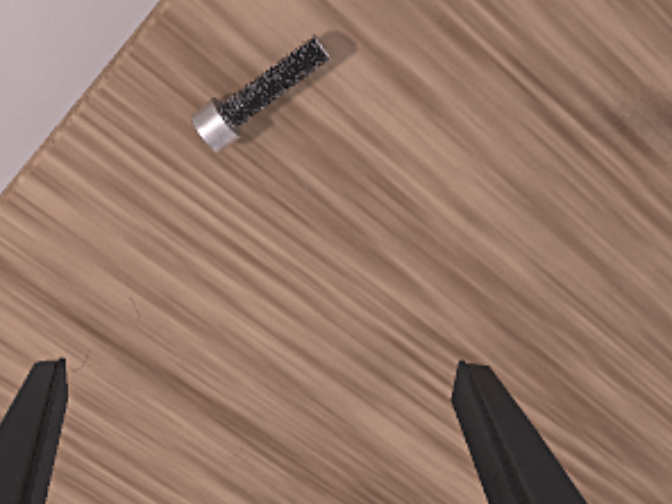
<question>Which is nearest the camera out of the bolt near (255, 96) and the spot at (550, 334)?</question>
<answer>The bolt near (255, 96).</answer>
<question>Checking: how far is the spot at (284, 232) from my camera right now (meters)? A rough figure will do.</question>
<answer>Approximately 0.34 meters.</answer>
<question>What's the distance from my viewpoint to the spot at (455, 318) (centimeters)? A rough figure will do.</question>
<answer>Approximately 37 centimeters.</answer>
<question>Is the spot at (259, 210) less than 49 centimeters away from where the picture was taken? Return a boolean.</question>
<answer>True</answer>
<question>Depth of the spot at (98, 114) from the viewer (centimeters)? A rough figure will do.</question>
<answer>Approximately 30 centimeters.</answer>
